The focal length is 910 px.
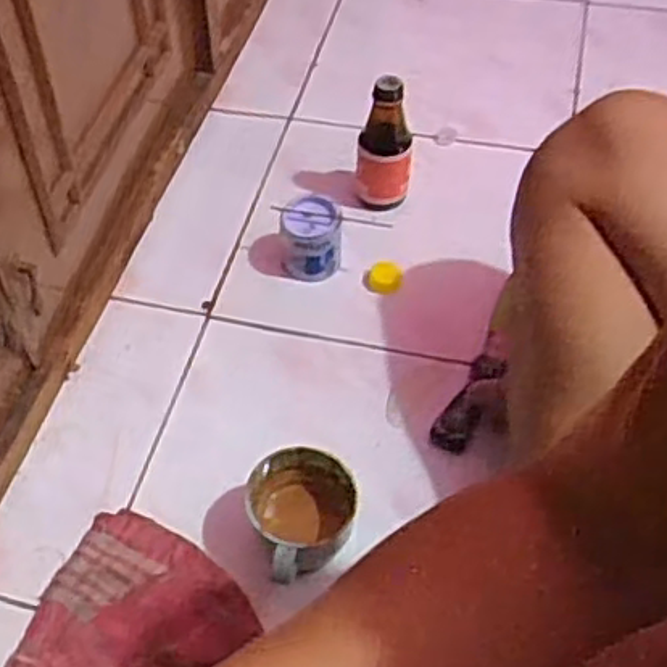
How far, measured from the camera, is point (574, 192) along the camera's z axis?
0.680m

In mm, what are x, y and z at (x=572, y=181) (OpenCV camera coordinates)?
(171, -110, 681)

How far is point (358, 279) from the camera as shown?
2.880 feet

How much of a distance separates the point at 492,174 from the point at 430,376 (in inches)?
10.98

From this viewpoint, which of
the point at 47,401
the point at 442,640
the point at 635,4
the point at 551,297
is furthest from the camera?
the point at 635,4

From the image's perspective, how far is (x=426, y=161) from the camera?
3.238 ft

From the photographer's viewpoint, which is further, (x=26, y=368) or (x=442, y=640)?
(x=26, y=368)

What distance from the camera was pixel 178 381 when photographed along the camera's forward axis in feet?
2.627

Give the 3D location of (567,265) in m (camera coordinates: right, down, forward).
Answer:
(0.168, -0.050, 0.684)

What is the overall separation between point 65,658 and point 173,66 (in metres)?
0.655

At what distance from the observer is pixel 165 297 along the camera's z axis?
2.821 feet

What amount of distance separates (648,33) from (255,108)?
525 millimetres

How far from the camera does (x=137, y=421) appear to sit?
2.538 ft

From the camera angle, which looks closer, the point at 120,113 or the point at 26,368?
the point at 26,368

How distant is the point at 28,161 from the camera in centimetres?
69.9

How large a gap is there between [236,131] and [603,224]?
0.487 m

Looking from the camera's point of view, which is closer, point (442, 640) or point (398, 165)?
point (442, 640)

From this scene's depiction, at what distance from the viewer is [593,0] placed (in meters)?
1.206

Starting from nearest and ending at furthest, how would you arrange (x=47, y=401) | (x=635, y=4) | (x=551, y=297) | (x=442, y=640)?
1. (x=442, y=640)
2. (x=551, y=297)
3. (x=47, y=401)
4. (x=635, y=4)

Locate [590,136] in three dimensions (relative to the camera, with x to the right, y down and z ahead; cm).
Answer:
(18.5, -14.3, 68.6)

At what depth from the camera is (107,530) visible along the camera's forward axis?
2.284 feet

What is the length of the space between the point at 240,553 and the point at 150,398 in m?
0.170

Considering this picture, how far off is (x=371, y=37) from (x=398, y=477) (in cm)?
62.8
